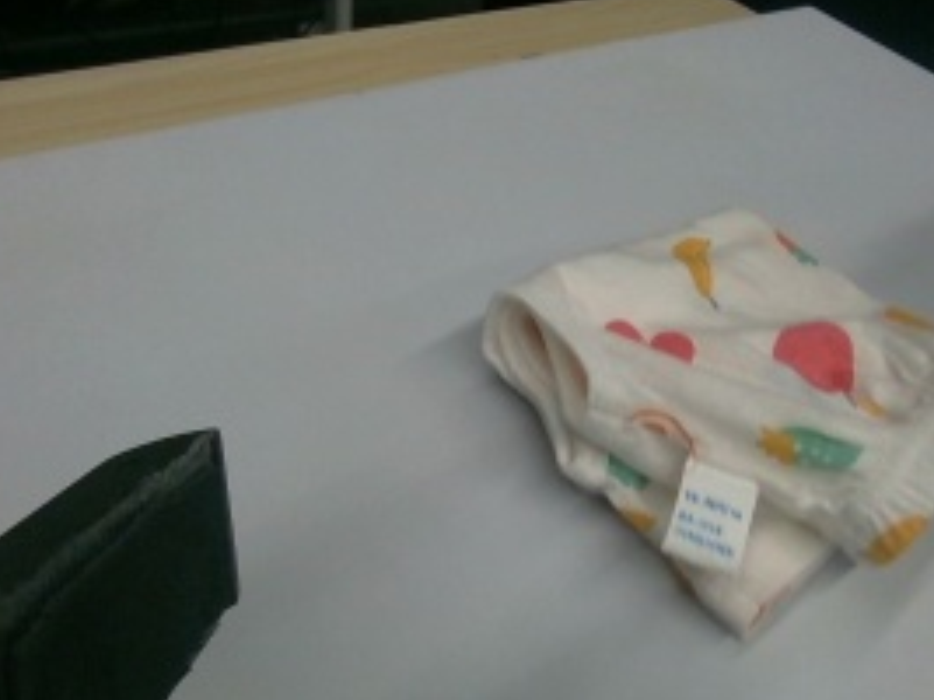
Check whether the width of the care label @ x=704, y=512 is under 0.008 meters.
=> nope
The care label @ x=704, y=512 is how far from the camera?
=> 19.9 centimeters
